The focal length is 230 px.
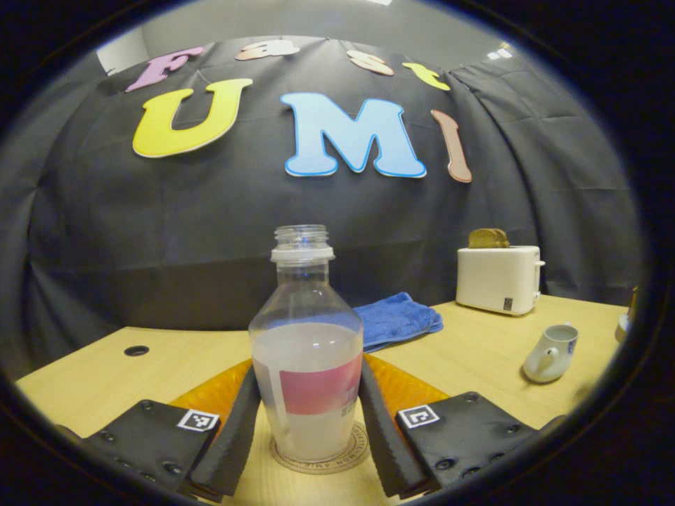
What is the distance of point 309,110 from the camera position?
468mm

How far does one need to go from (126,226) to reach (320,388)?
0.61 metres

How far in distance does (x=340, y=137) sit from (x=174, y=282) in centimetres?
56.2

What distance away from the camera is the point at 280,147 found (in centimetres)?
45.5

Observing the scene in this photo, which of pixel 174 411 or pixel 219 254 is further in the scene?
pixel 219 254

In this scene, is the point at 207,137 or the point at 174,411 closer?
the point at 174,411

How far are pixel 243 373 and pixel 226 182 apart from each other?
45.7cm

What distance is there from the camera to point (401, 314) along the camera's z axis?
18.39 inches

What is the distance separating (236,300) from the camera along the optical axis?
1.489ft

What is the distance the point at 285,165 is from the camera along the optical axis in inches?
18.08

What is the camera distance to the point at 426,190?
55.6 centimetres

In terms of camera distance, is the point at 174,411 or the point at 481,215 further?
the point at 481,215

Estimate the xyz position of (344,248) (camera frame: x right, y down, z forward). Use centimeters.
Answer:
(1.5, -1.2, 50.7)

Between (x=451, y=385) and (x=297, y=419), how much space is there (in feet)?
0.83

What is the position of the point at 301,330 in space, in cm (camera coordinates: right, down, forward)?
(-1.6, 4.2, 10.0)

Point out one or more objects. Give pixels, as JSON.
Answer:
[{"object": "round coaster", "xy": [319, 460]}, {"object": "teapot", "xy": [550, 351]}, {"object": "clear uncapped water bottle", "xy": [307, 365]}]

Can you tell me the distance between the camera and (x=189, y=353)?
33.1 cm

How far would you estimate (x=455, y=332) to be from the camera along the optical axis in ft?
1.37
